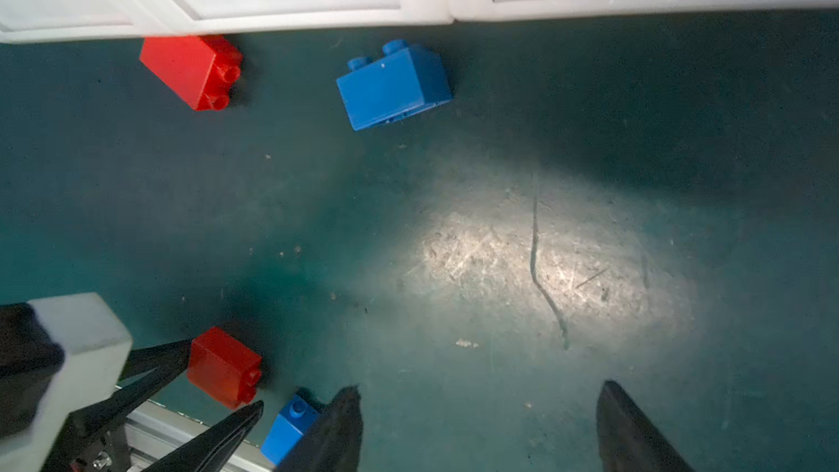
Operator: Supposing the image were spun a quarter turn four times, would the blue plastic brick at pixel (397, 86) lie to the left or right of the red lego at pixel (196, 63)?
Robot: Right
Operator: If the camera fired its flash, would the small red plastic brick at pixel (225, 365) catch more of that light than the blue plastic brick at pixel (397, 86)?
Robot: No
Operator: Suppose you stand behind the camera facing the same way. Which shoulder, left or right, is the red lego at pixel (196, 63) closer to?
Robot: Left
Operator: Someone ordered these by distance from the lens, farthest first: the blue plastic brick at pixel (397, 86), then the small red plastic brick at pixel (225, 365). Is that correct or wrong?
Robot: Wrong
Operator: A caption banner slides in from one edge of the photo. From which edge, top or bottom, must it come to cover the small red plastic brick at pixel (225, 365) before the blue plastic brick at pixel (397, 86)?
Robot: Bottom
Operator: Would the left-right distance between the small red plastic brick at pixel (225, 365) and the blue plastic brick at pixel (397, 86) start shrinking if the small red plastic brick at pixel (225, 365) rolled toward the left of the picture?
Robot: No
